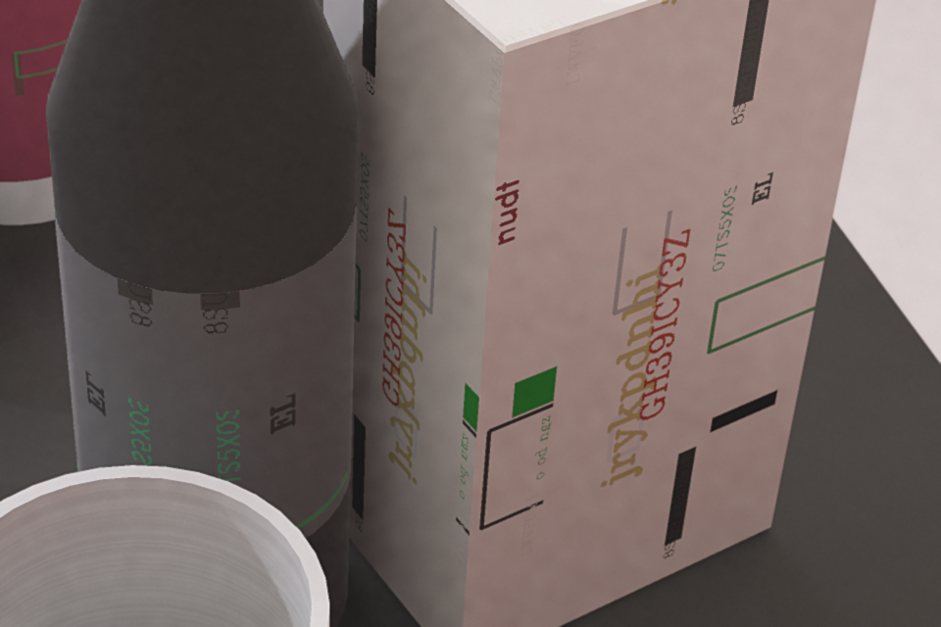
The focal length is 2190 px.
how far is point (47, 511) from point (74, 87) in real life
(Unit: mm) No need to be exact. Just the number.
78
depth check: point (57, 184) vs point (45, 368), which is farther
point (45, 368)
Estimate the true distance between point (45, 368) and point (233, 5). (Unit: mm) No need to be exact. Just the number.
202
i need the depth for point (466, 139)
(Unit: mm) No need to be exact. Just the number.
411
